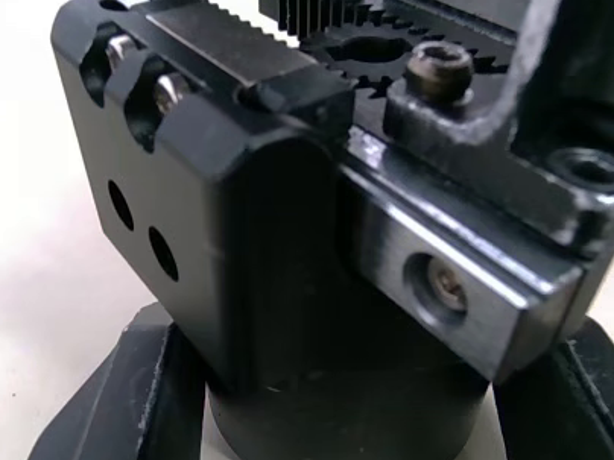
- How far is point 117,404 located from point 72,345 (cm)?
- ~4.8cm
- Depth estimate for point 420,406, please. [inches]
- Point 420,406 sits about 2.8in away.
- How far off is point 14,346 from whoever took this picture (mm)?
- Estimated at 103mm.
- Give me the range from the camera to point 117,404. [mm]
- Estimated at 61mm.
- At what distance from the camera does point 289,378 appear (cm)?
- That's 6.5cm.
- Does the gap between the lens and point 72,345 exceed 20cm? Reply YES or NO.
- NO
